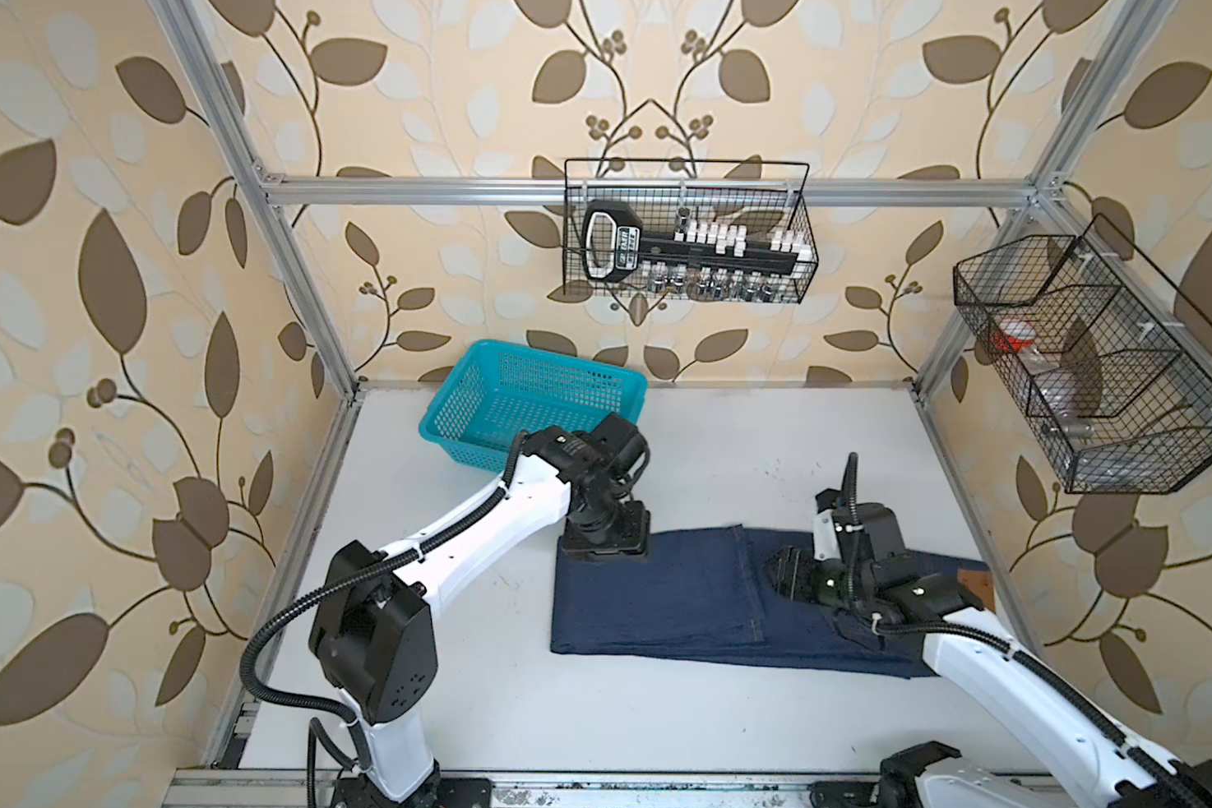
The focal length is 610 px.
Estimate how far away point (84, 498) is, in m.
0.642
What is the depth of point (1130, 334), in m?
0.748
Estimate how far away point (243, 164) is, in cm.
88.8
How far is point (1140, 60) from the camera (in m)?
0.779
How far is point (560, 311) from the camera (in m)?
1.114
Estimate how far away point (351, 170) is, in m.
0.928
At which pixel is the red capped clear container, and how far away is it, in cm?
(1015, 334), 82.5 cm
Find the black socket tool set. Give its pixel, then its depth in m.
(688, 257), 0.860 m
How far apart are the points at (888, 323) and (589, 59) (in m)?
0.715
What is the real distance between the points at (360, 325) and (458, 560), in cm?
81.1
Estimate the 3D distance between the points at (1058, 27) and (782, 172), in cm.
36.6
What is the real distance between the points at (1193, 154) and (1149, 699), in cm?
66.3
